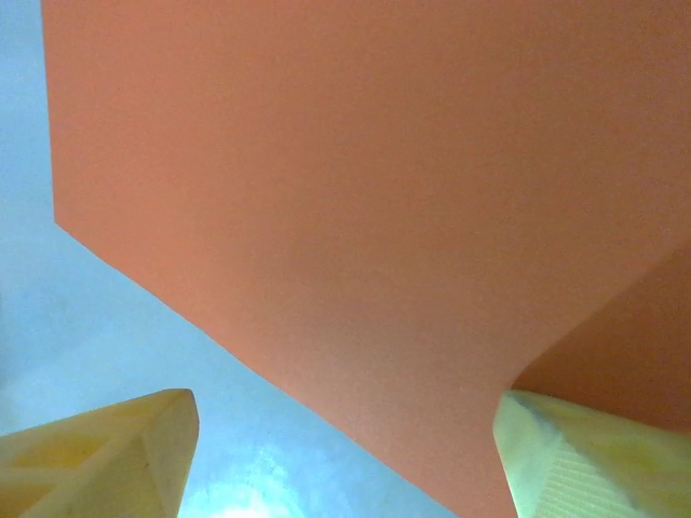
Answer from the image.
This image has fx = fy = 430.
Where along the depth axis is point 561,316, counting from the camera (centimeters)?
I'd estimate 7.6cm.
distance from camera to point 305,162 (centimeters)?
Point 305,162 sits about 8.9cm away.
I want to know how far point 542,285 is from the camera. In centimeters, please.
7.6cm, roughly.
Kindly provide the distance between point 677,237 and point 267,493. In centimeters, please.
Best guess: 14.8cm.
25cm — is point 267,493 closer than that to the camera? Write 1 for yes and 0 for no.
1
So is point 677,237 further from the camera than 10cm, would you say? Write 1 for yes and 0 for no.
0
